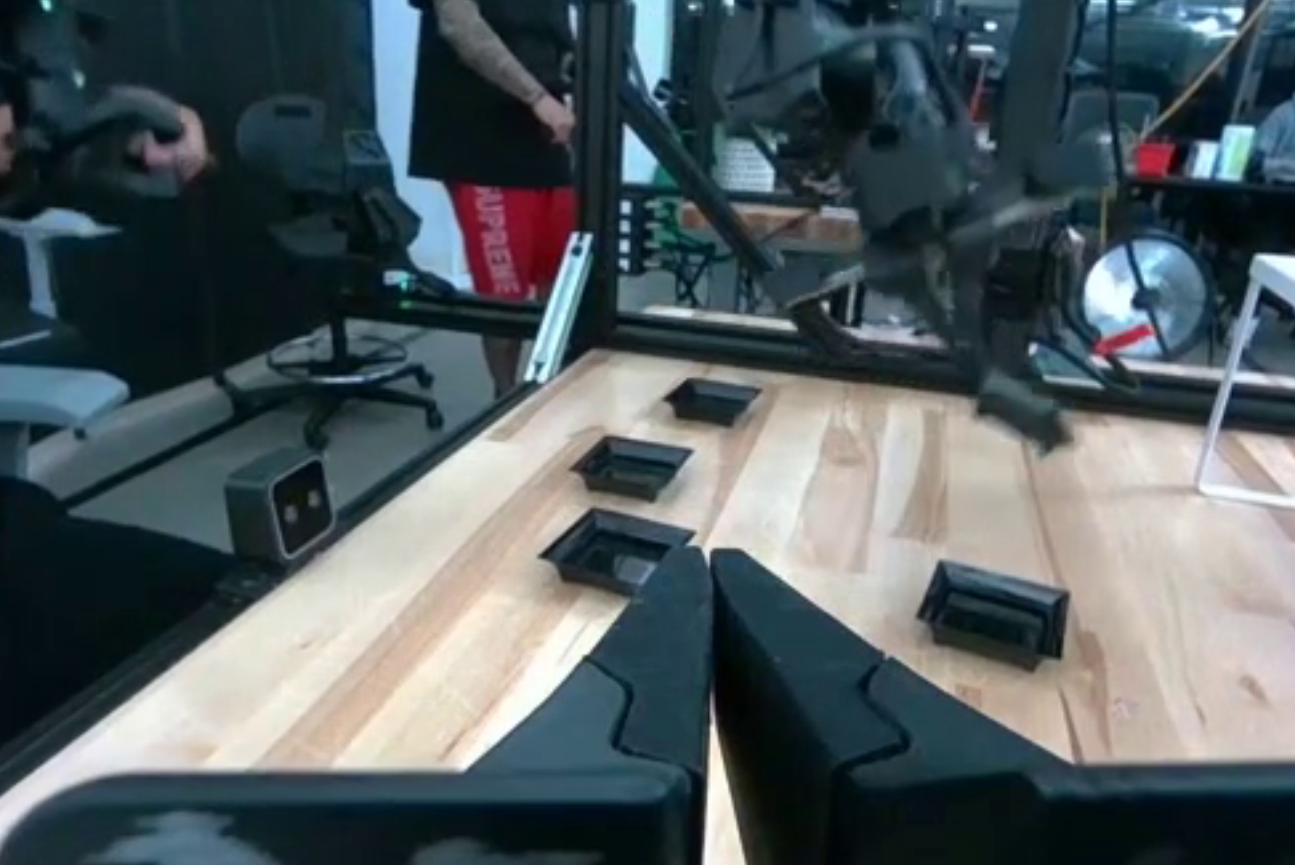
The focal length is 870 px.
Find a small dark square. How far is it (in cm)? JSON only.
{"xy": [706, 400], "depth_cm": 67.7}
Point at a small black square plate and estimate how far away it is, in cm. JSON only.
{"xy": [610, 549], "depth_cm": 44.9}
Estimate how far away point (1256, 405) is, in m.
0.70
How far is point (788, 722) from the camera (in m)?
0.07
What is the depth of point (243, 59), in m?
2.93
